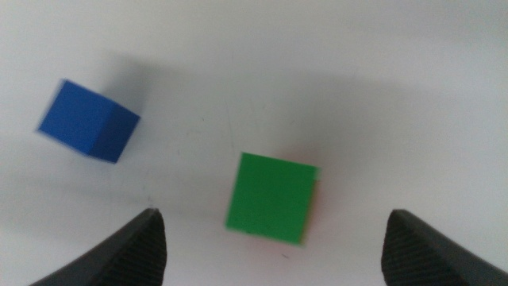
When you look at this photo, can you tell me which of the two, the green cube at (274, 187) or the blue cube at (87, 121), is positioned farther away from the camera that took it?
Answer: the blue cube
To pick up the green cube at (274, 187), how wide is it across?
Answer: about 4.7 cm
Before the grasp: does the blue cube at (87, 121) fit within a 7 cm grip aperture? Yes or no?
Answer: yes
